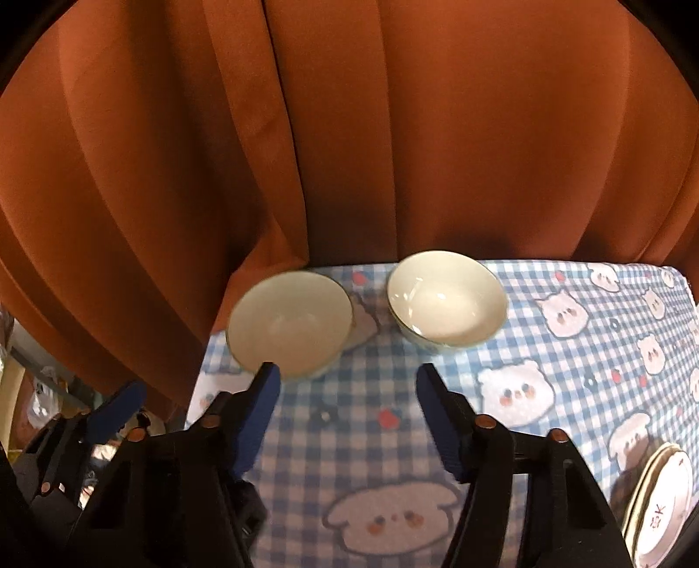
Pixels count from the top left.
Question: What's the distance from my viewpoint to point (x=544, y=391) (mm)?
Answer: 236 millimeters

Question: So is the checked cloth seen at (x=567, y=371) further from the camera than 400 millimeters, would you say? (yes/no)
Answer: no

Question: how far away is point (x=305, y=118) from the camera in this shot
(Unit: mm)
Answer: 198 millimeters

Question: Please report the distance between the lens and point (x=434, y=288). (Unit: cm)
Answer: 29.8 centimeters

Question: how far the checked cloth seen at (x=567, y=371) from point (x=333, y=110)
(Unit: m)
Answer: 0.389 meters

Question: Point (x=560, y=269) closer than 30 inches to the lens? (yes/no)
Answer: yes

